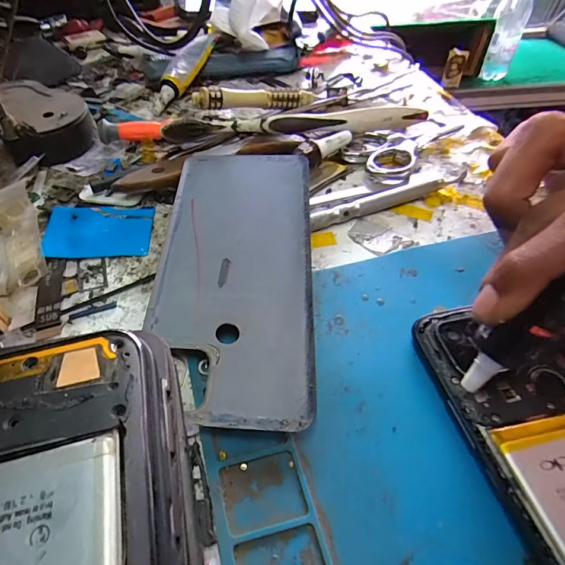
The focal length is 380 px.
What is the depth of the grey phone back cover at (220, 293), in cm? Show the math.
Opposite edges: (231, 155), (229, 430)
Physical size ≈ 13.6 cm
Size in the image = √((231 − 229)² + (430 − 155)²) = 275 px
Distance = focal length × physical size / size in the image = 380 × 13.6 / 275 = 18.8 cm
